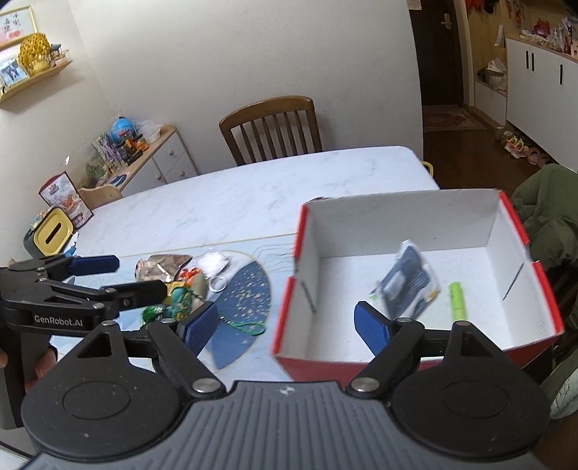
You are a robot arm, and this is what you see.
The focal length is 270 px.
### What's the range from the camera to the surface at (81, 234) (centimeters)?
79.5

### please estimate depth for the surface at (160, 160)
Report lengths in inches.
45.8

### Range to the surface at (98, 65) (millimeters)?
991

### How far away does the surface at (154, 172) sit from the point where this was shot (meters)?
1.111

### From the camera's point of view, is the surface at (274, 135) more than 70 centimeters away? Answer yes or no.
yes

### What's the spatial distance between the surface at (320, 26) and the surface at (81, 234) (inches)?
51.5

